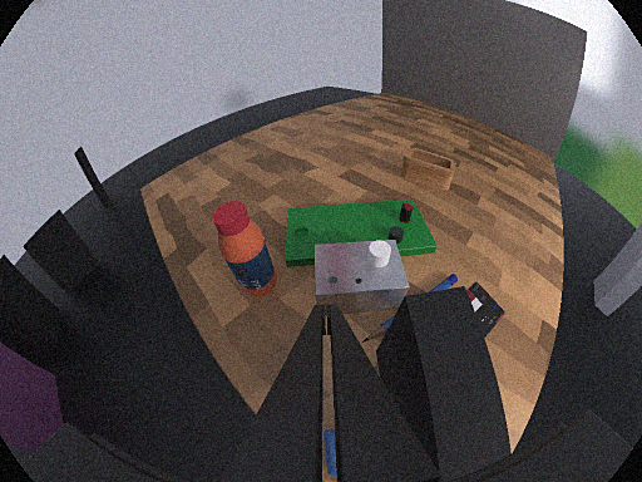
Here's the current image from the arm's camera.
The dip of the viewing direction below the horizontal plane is 47 deg.
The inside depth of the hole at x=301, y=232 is 5 mm.
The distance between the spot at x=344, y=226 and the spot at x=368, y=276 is 100 mm.
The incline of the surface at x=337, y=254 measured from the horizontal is 0 deg.
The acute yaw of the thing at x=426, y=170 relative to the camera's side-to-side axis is 31 deg.
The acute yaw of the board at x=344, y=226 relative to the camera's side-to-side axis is 4 deg.
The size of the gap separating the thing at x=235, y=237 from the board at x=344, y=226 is 15 mm.
